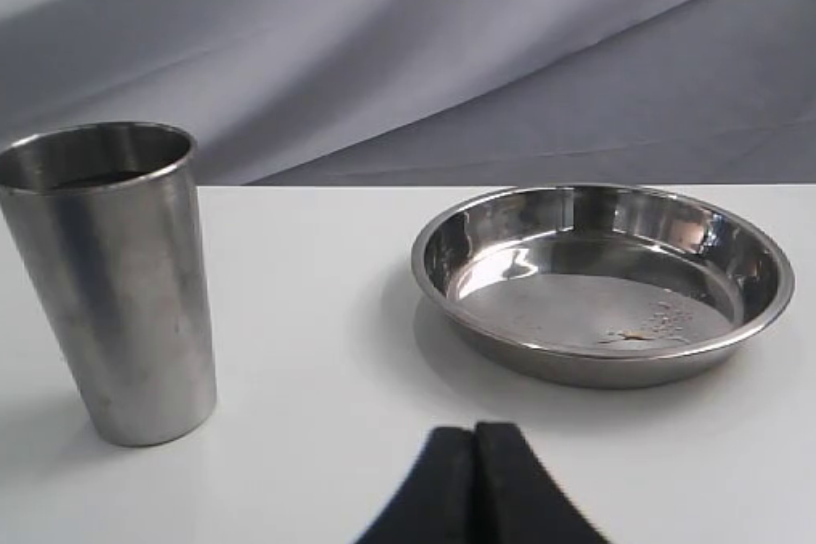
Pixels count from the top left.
Please tell me the depth of the steel cup as seen from the camera. Tell me briefly.
=> The steel cup sits 33.5 cm from the camera.
What does the steel cup measure lengthwise? Tell me briefly.
=> At full length, the steel cup measures close to 15.5 cm.
